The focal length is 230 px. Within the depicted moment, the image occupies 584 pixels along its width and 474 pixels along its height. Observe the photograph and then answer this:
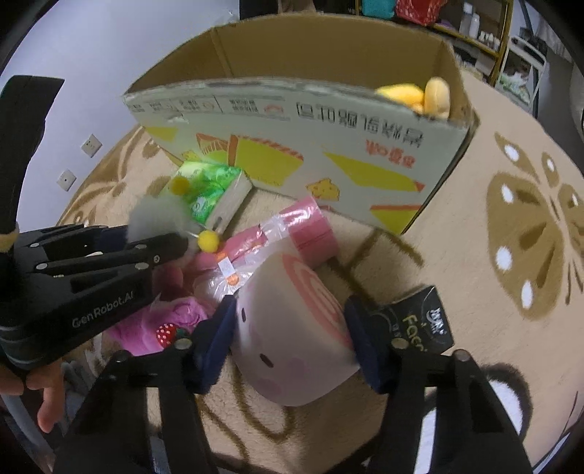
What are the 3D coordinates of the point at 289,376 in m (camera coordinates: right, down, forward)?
(-0.001, 0.061, 0.089)

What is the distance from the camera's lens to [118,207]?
0.706 ft

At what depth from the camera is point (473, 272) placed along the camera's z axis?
0.139m

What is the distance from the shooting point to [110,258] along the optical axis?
0.086m

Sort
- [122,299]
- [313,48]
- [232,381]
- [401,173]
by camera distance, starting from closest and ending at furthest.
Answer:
[122,299]
[401,173]
[232,381]
[313,48]

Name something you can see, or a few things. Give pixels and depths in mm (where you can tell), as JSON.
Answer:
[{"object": "beige patterned rug", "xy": [511, 236]}, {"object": "white fluffy toy", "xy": [157, 215], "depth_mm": 134}, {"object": "open cardboard box", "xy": [292, 146], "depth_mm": 120}, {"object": "yellow plush", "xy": [419, 95], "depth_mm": 93}, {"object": "black carton", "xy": [419, 321], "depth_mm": 119}]

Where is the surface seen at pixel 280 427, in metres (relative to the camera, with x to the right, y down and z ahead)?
(-0.008, 0.135, 0.122)

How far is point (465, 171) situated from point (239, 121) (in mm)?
215

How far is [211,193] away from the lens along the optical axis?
0.158m

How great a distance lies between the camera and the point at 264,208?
0.614ft

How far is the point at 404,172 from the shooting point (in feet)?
0.326

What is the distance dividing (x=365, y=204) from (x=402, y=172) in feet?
0.147

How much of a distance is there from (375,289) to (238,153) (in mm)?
138

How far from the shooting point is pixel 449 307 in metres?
0.134

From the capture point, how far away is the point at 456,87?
0.075 meters

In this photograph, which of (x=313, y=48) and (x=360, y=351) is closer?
(x=360, y=351)

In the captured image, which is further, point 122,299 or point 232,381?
point 232,381

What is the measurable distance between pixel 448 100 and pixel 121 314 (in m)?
0.190
